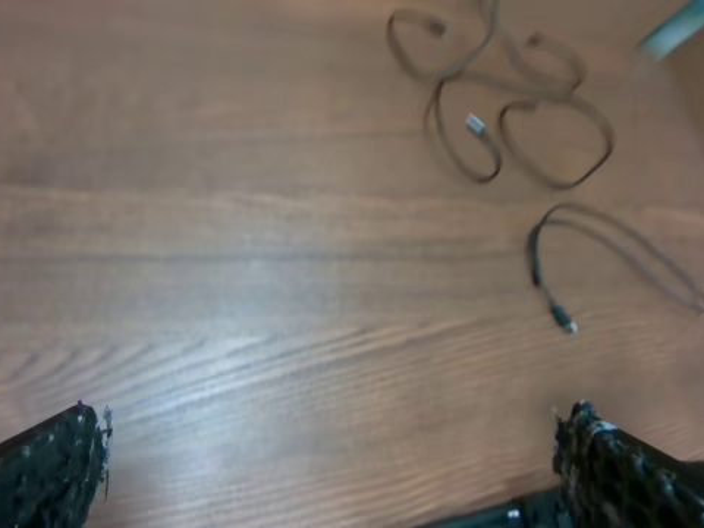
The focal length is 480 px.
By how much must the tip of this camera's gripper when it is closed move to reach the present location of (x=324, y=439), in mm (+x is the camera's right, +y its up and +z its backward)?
(-23, -141, -379)

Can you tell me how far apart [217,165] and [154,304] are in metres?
0.17

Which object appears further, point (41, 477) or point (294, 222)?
point (294, 222)

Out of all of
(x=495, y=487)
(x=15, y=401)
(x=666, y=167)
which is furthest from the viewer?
(x=666, y=167)

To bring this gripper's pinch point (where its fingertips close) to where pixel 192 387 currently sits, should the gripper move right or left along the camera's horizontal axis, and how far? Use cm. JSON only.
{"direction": "left", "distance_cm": 14.6}

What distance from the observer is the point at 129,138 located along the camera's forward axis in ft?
1.66

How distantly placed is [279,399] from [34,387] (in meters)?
0.21

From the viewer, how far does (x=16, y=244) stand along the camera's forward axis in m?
0.43

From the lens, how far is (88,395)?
0.41 m

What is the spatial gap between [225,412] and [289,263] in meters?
0.17

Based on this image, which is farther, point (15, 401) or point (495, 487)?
point (495, 487)

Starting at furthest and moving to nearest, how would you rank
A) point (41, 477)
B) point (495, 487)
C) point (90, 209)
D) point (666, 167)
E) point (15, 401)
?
1. point (666, 167)
2. point (495, 487)
3. point (90, 209)
4. point (15, 401)
5. point (41, 477)

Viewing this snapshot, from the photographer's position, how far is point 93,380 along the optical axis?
1.356ft

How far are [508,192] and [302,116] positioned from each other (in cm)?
31.4

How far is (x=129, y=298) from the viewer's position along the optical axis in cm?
44.9

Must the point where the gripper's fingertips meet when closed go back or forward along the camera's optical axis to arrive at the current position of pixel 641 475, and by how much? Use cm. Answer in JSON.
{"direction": "back", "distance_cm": 2.1}

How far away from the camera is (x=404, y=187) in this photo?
626mm

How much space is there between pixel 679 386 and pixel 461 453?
0.39 m

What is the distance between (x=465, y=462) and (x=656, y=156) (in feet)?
2.27

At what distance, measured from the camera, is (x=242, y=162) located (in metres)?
0.55

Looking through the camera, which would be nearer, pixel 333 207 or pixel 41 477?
pixel 41 477

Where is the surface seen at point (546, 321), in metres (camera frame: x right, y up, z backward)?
(0.257, -0.077, -0.638)

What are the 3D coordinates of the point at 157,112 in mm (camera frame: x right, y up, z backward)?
(-219, 171, -529)

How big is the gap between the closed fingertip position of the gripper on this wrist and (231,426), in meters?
0.39

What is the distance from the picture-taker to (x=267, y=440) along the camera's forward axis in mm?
452

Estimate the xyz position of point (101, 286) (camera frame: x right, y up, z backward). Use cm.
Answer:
(-23.7, -2.2, -44.3)

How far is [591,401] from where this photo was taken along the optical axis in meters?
0.62
